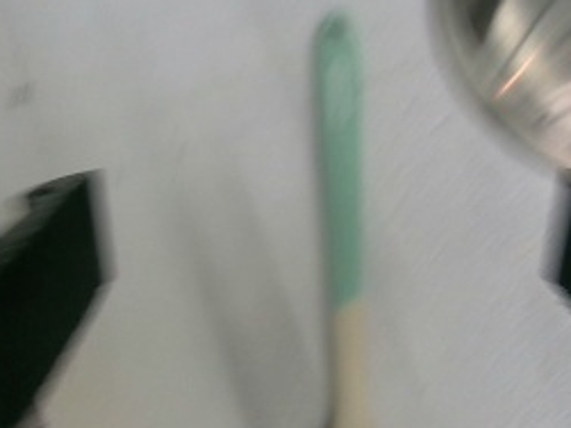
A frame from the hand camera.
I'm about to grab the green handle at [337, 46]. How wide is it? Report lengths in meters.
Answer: 0.013 meters
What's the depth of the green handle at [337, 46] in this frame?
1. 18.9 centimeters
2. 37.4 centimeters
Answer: 1.
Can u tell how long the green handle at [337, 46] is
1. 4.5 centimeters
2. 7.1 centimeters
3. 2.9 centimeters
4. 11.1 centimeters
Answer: 4.
